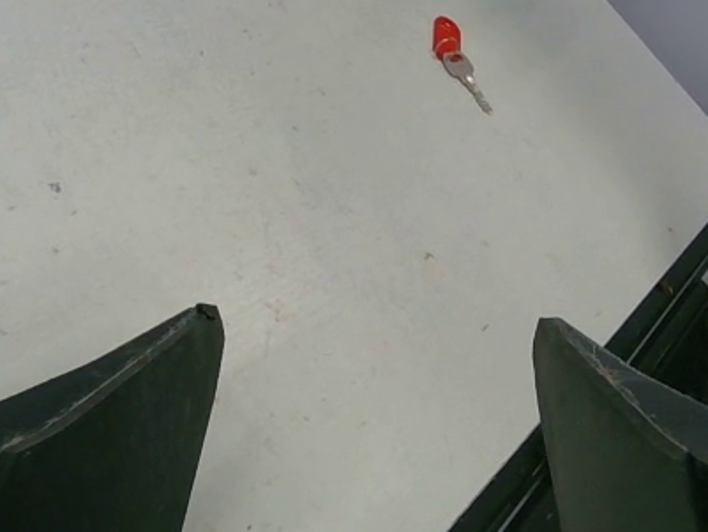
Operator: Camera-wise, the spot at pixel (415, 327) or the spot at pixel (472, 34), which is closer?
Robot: the spot at pixel (415, 327)
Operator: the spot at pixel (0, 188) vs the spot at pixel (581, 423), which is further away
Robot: the spot at pixel (0, 188)
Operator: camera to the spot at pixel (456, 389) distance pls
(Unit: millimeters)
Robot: about 349 millimeters
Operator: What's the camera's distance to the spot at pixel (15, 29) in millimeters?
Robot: about 331 millimeters
